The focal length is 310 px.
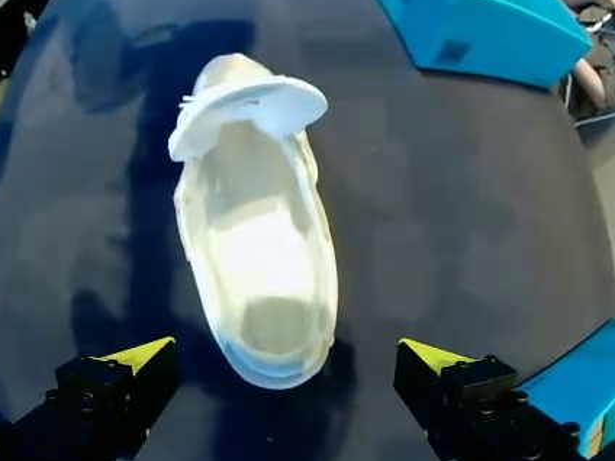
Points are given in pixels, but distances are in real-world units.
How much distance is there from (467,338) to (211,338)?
0.251 meters

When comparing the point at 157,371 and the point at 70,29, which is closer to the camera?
the point at 157,371

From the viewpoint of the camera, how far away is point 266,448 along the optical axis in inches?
8.95

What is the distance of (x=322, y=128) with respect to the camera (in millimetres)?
303

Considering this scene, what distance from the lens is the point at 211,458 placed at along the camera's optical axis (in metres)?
0.218

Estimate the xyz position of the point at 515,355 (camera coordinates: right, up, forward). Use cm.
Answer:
(24.2, -14.2, 27.0)

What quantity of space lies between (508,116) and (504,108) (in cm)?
1.5

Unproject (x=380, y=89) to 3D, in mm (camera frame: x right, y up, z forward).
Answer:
(87, 165, 324)

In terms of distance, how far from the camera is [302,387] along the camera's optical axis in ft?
0.804

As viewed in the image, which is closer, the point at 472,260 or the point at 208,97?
the point at 208,97

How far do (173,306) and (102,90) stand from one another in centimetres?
28.5

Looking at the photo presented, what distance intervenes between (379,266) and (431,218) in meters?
0.077

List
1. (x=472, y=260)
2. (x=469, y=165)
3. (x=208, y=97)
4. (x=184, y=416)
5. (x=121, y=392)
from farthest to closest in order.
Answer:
(x=469, y=165), (x=472, y=260), (x=184, y=416), (x=208, y=97), (x=121, y=392)

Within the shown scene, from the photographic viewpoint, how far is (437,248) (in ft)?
0.939

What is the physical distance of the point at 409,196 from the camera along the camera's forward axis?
0.295 meters

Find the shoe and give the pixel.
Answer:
(254, 241)

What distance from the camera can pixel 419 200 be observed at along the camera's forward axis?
29.6 centimetres

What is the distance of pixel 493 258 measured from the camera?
0.956 feet
